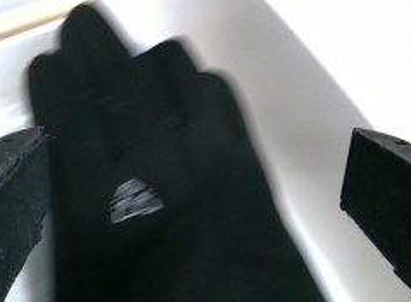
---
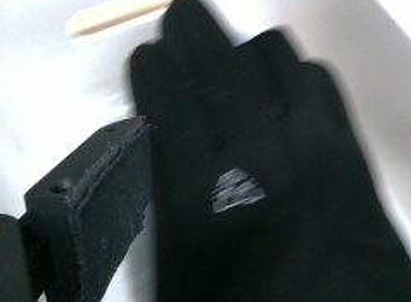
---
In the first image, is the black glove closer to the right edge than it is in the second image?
No

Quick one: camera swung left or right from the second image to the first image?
Right

